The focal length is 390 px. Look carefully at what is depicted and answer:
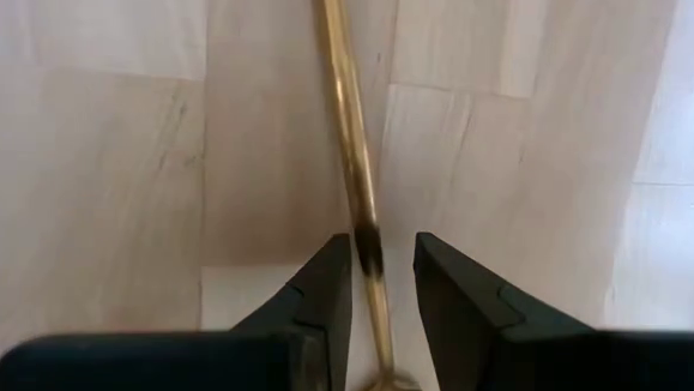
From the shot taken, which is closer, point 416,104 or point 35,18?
point 35,18

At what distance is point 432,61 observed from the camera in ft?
0.365

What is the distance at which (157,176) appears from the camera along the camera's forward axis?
9.8cm

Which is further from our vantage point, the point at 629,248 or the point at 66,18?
the point at 629,248

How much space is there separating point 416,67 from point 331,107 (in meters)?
0.027

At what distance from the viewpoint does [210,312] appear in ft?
0.358

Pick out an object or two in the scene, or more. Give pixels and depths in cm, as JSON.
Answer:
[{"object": "tan utensil", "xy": [355, 184], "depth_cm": 11.1}]

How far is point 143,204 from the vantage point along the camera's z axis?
0.323 ft

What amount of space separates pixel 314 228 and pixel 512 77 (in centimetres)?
7.6

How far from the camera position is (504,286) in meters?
0.074

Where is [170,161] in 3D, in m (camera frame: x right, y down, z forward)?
(-0.045, -0.009, 0.098)

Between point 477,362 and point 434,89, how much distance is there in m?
0.075

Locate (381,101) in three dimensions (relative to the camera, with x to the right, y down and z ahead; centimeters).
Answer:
(1.0, -2.7, 11.0)

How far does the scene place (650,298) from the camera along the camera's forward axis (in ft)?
0.513

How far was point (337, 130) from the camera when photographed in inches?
4.24

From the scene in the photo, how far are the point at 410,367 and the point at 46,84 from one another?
13.1 cm

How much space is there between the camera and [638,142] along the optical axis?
0.453 feet

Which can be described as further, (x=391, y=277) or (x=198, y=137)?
(x=391, y=277)
